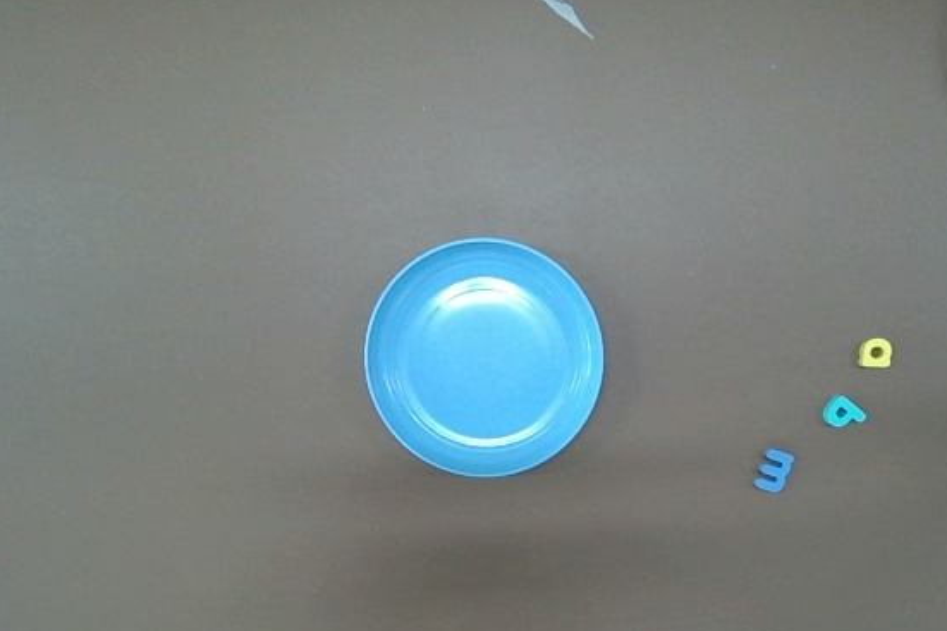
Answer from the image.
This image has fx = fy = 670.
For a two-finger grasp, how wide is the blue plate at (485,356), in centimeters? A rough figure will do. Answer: 20 centimeters wide.
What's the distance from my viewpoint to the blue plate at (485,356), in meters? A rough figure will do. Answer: Somewhere near 0.57 meters.
